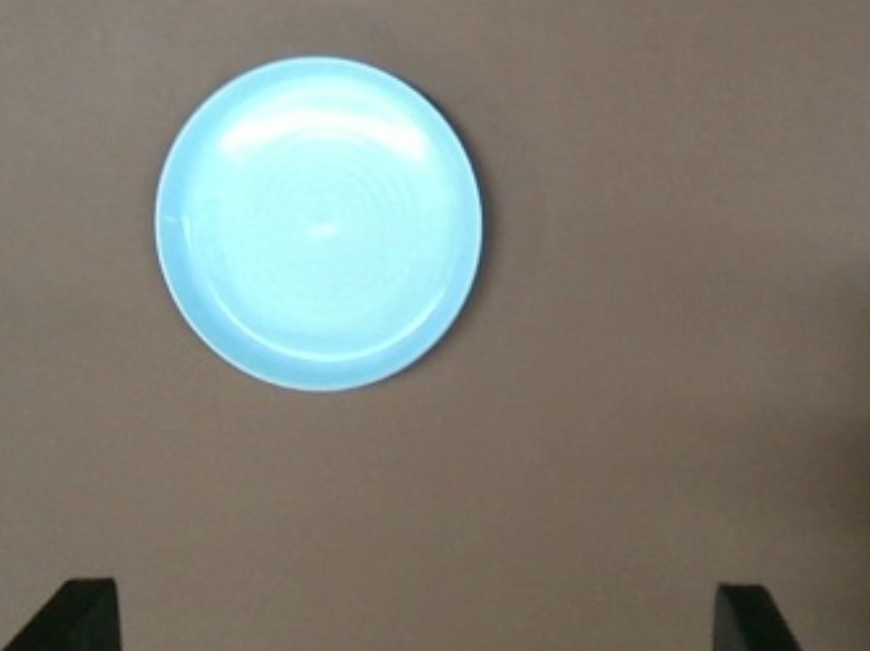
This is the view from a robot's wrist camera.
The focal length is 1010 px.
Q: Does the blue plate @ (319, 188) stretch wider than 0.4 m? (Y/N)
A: N
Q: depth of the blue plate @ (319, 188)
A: 0.573 m
